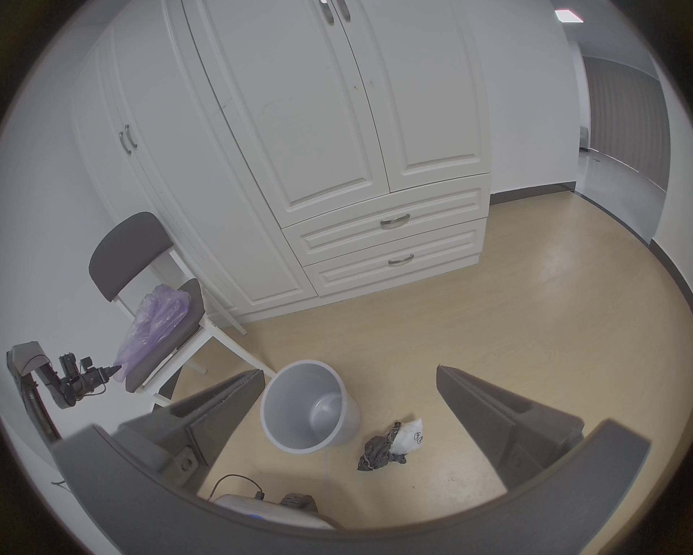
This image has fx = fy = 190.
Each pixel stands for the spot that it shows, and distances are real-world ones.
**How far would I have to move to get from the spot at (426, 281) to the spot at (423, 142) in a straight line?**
approx 589 millimetres

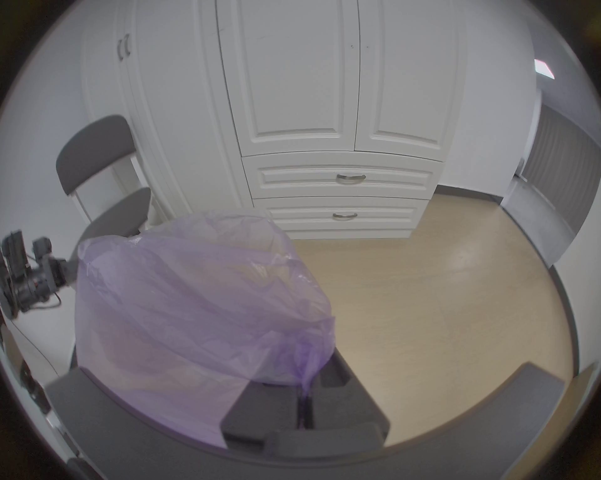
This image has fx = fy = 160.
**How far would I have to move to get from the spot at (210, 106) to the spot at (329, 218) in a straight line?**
approx 634 millimetres

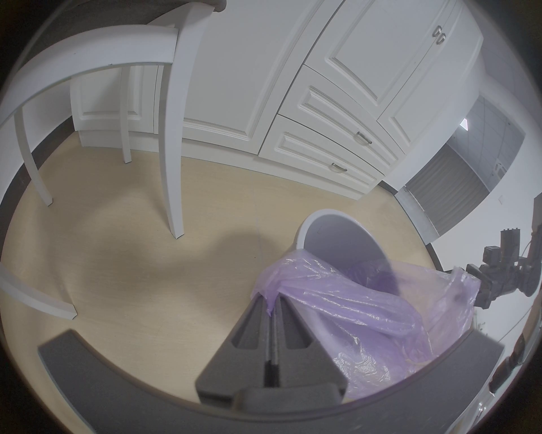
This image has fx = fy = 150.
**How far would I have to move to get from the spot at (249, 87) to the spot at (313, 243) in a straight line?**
approx 471 millimetres

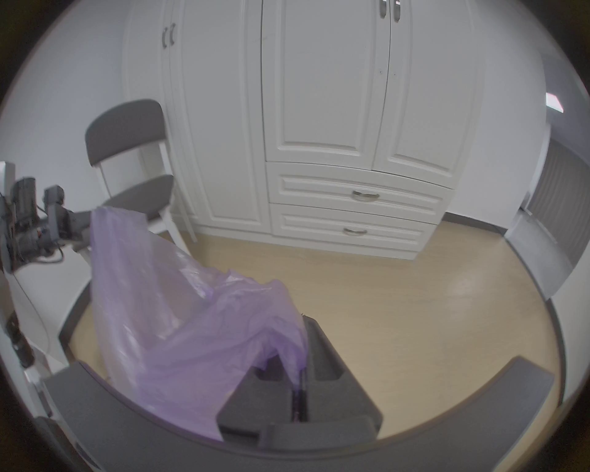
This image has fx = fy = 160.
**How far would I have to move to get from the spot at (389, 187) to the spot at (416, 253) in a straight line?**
approx 446 millimetres

